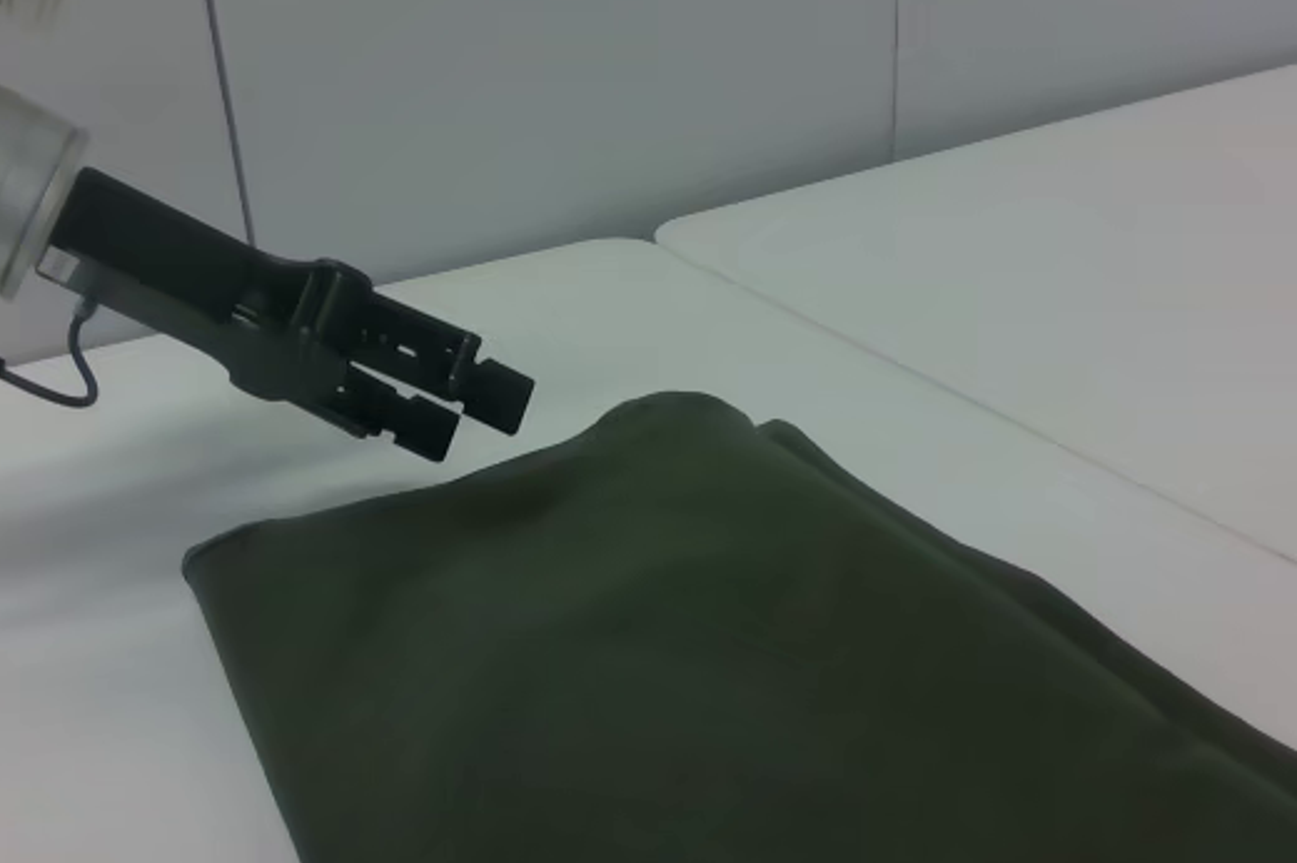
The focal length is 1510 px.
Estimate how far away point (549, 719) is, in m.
0.41
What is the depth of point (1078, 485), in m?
0.52
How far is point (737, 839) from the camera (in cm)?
37.0
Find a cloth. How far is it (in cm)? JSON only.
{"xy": [634, 714], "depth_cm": 41.5}
